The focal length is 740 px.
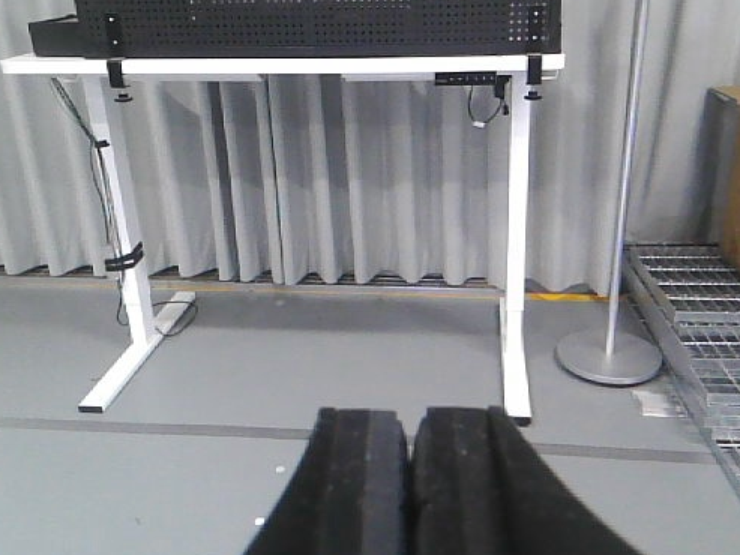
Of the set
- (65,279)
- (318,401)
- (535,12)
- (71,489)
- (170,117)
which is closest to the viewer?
(535,12)

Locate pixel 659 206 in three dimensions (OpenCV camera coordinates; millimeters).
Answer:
(953, -235, 2402)

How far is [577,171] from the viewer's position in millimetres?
2261

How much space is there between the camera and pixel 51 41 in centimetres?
162.6

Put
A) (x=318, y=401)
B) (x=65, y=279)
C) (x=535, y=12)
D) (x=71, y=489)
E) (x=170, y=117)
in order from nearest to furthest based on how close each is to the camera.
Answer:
1. (x=535, y=12)
2. (x=71, y=489)
3. (x=318, y=401)
4. (x=170, y=117)
5. (x=65, y=279)

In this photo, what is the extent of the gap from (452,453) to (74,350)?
2.265 metres

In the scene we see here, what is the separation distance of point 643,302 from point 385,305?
79.1cm

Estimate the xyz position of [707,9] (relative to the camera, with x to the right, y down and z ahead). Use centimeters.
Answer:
(98.3, -78.2, 211.7)

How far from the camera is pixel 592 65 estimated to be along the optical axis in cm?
212.5

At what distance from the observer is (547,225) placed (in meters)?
2.341

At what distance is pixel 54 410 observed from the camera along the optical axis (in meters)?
1.893

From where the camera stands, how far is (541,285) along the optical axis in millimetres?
2443

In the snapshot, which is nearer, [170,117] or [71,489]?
[71,489]

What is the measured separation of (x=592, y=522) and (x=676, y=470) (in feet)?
5.369

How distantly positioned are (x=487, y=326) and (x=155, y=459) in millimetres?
1015

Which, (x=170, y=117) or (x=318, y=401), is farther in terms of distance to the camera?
(x=170, y=117)

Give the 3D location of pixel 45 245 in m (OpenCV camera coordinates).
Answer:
(-1.105, -0.112, 2.618)

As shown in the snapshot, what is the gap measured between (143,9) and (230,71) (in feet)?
0.706

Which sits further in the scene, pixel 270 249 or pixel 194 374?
pixel 270 249

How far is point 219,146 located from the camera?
2373 mm

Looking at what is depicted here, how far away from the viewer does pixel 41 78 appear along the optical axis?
7.876 ft

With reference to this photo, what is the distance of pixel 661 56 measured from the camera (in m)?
2.192

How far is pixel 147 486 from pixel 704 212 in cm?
187.2
